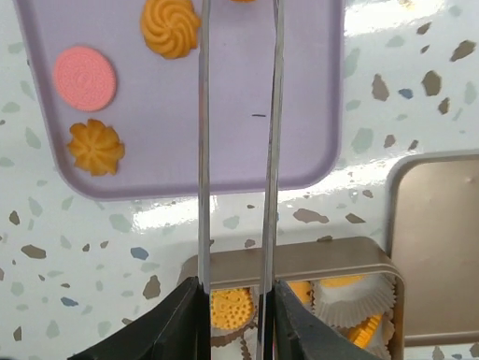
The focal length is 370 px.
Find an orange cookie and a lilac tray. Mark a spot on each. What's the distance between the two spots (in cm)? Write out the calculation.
Orange cookie: at (95, 146), depth ≈ 27.3 cm
Lilac tray: at (153, 109), depth ≈ 27.6 cm
Offset across the image ≈ 5.1 cm
Depth offset = 27.6 − 27.3 = 0.3 cm
Distance = √(offset across the image² + depth offset²) = √(5.1² + 0.3²) = 5.1 cm
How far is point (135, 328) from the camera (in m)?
0.09
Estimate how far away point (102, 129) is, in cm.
27.5
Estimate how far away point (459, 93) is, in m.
0.28
